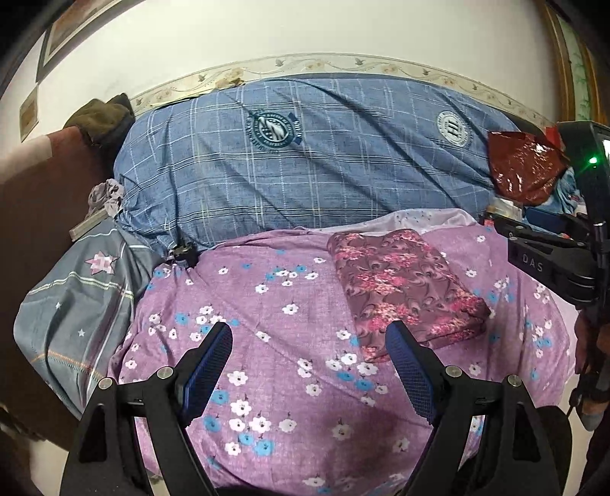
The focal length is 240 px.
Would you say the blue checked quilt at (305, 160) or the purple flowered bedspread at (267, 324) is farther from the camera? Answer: The blue checked quilt is more distant.
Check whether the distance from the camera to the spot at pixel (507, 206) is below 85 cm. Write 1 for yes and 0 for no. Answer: 1
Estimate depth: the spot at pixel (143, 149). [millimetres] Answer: Around 518 mm.
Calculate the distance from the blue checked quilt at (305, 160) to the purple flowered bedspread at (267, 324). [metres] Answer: Looks like 0.418 m.
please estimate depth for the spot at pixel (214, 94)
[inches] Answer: 21.0 in from the camera.
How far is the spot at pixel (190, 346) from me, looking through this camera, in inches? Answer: About 13.2 in.
